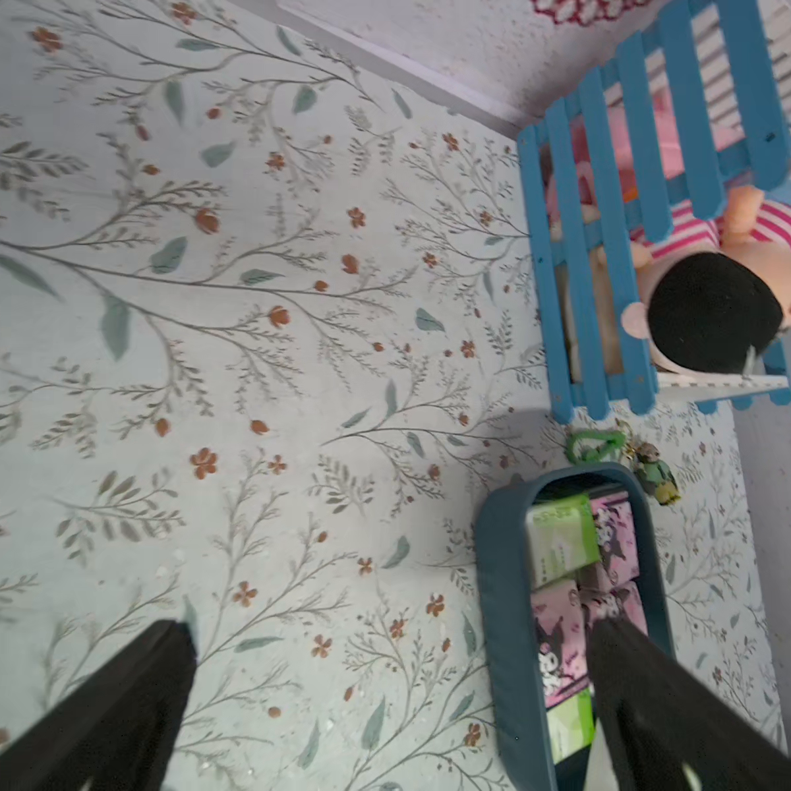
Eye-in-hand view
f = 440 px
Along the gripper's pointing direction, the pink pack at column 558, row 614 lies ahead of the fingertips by 0.156 m.
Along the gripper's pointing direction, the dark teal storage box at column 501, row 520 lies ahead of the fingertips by 0.200 m.
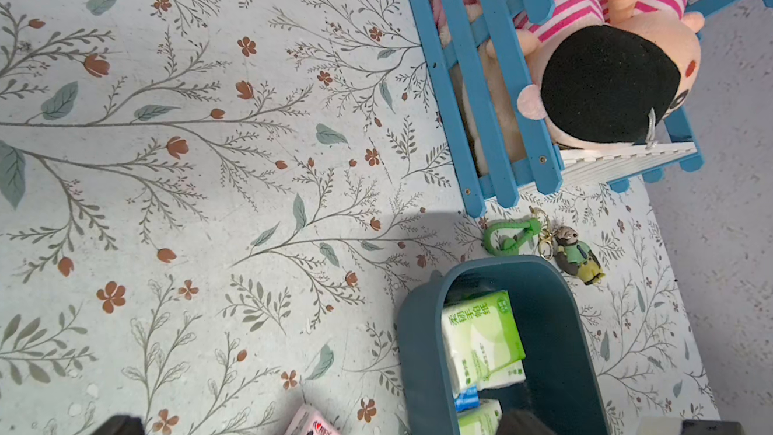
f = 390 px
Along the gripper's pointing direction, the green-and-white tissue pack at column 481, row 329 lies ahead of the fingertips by 0.165 m.
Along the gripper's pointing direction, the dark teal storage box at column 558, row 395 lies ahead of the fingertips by 0.189 m.
